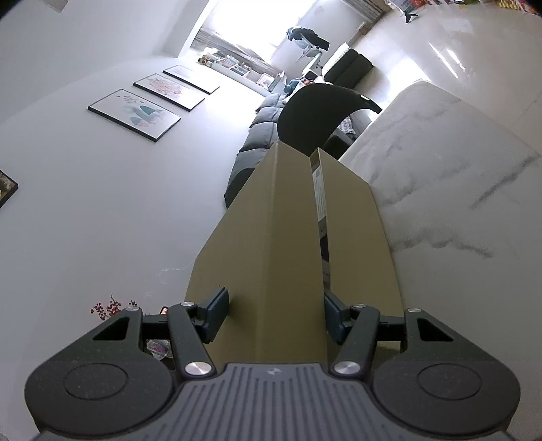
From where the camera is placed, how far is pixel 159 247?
1.189 metres

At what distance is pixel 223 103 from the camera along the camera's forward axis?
2.559m

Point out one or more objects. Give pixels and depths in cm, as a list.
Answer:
- grey sofa [257,142]: 204.4 cm
- marble table [440,153]: 27.9 cm

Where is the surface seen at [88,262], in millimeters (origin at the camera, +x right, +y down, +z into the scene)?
(-825, 124, 909)

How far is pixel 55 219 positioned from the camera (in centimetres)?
88.9

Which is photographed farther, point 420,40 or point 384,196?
point 420,40

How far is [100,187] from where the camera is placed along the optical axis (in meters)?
1.151

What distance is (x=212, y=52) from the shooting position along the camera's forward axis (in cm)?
336.1

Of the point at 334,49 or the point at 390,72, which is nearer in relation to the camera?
the point at 390,72

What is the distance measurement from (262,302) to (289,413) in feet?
0.260

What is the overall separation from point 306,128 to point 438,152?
873 mm

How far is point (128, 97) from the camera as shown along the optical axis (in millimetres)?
1699

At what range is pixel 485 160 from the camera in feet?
0.680

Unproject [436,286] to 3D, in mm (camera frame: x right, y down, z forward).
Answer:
(169, 53, 221)

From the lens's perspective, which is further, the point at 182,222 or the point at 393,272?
the point at 182,222

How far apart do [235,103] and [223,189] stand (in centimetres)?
162.9

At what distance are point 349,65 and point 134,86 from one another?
89.97 inches

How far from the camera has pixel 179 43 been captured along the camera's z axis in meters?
2.674
